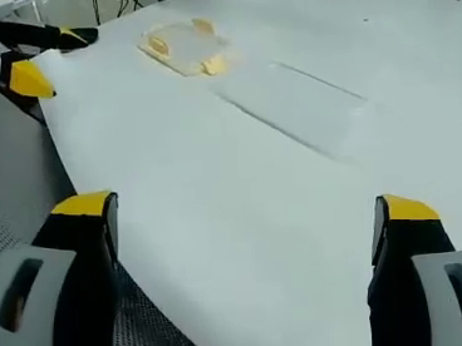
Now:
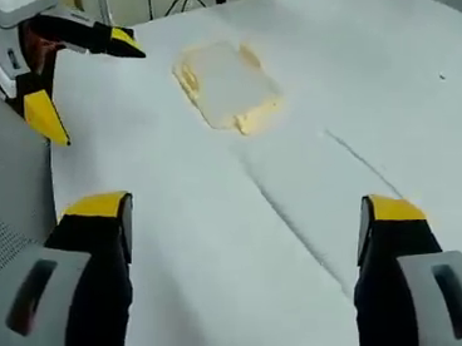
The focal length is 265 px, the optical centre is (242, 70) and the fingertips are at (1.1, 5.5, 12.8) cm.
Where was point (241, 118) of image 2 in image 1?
[207, 63]
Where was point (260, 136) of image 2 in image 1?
[226, 73]
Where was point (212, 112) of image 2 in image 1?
[182, 65]
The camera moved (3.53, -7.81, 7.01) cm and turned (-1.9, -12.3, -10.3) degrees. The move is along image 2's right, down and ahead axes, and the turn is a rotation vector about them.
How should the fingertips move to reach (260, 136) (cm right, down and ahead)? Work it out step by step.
In image 1: (226, 73)
Lens distortion: small
Corrected for the turn = (226, 73) rotated by (1.9, 12.3, 10.3) degrees = (283, 66)
Shift in y = 66 − 136 = -70 px
Pixels from centre = 66 − 70 = -4 px
Depth = (focal length × move down − pixels from centre × move ahead) ÷ shift = (265 × (-7.81) − (-4) × 7.01) ÷ (-70) = (-2069.65 − (-28.04)) ÷ (-70) = -2041.61 ÷ (-70) = 29.2 cm
Right of the camera ≈ 2.0 cm
Down from the camera ≈ 7.4 cm
From the fingertips = (right, down, depth) − fingertips = (2.0, 7.4, 29.2) − (1.1, 5.5, 12.8) = (0.9, 1.9, 16.4) cm
Between the fingers? no
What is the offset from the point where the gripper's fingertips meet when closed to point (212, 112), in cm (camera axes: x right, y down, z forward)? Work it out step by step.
In image 1: (182, 65)
Lens distortion: small
Corrected for the turn = (182, 65) rotated by (1.9, 12.3, 10.3) degrees = (242, 51)
Shift in y = 51 − 112 = -61 px
Pixels from centre = 51 − 70 = -19 px
Depth = (focal length × move down − pixels from centre × move ahead) ÷ shift = (265 × (-7.81) − (-19) × 7.01) ÷ (-61) = (-2069.65 − (-133.19)) ÷ (-61) = -1936.46 ÷ (-61) = 31.7 cm
Right of the camera = (x − centre x) × depth ÷ focal length = (212 − 242) × 31.7 ÷ 265 = -3.6 cm
Down from the camera = (y − centre y) × depth ÷ focal length = (112 − 70) × 31.7 ÷ 265 = 5.0 cm
From the fingertips = (right, down, depth) − fingertips = (-3.6, 5.0, 31.7) − (1.1, 5.5, 12.8) = (-4.7, -0.5, 18.9) cm
Between the fingers? no
